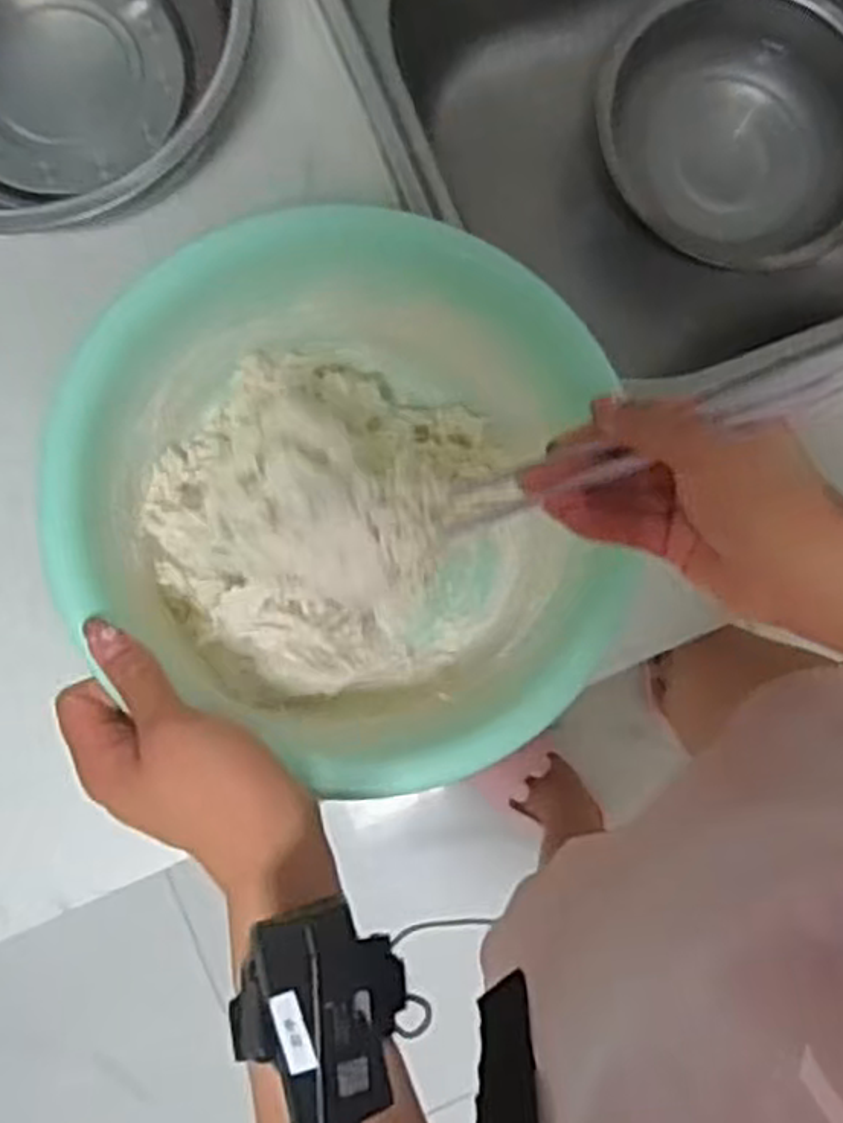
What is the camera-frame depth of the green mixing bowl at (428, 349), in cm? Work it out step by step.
Edges: (335, 204), (335, 799)
Physical span across the view ~ 28.4 cm
Span in pixels = 799 - 204 = 595 px
Focal length ~ 1030 px
Distance = focal length * physical span / span in pixels = 1030 * 28.4 / 595 = 49.2 cm
